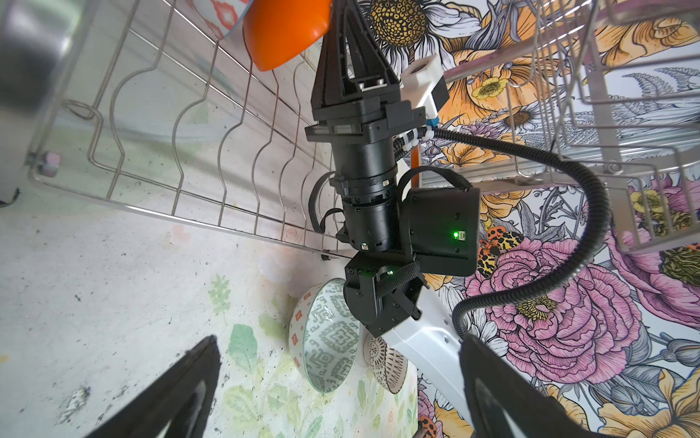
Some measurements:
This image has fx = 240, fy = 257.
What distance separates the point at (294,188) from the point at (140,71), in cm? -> about 18.9cm
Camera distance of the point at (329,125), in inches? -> about 8.0in
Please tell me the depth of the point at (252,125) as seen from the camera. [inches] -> about 11.3in
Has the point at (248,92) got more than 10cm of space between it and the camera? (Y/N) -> Y
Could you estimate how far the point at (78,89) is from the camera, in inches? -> about 6.7in
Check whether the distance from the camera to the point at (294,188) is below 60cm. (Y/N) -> Y
